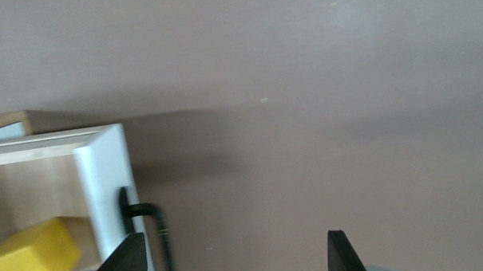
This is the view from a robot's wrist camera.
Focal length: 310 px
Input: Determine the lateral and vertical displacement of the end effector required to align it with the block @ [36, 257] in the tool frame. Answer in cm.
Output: 18.3 centimetres left, 7.1 centimetres down.
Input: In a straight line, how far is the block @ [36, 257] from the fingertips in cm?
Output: 22.1 centimetres.
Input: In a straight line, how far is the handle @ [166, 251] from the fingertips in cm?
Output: 17.1 centimetres.
